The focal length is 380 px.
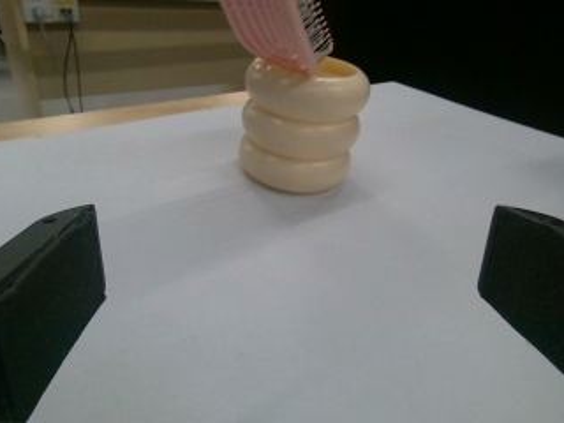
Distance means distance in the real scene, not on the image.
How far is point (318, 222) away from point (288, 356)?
5.06 inches

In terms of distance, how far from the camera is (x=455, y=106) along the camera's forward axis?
2.027ft

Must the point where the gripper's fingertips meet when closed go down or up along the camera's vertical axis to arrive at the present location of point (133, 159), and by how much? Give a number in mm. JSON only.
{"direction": "up", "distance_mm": 51}

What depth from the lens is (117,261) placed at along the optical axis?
238 millimetres

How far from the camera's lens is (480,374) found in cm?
21.2

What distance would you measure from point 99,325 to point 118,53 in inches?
60.49

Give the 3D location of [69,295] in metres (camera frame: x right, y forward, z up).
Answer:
(-0.043, 0.074, -0.017)

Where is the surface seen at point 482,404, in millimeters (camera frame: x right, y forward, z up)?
(98, 197, -96)

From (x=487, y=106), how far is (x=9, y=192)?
4.194ft

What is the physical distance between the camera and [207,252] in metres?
0.259

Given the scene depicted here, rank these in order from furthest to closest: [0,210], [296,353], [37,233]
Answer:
[0,210]
[296,353]
[37,233]

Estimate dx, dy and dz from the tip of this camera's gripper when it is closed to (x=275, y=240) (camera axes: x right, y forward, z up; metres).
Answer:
(-0.005, 0.169, -0.019)

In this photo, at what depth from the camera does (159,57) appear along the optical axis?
1.571 meters

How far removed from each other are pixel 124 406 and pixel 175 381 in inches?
0.97

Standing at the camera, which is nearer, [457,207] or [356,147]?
[457,207]

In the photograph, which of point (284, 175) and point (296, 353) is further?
point (284, 175)

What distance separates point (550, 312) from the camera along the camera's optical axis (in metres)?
0.081

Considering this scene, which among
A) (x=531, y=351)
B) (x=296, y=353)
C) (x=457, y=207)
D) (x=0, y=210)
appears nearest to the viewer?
(x=296, y=353)

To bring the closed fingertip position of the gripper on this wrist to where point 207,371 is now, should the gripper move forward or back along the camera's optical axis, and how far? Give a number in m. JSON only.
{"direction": "forward", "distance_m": 0.074}

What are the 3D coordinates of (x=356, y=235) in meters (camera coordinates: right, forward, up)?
(0.057, 0.301, -0.018)

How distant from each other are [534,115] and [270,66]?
1.098 meters

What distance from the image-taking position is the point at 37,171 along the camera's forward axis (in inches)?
12.21

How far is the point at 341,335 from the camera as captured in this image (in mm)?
218

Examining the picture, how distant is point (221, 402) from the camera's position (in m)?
0.174

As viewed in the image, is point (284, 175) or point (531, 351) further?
point (284, 175)

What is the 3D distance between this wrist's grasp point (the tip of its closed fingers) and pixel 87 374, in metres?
0.135

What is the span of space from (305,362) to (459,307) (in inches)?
4.46
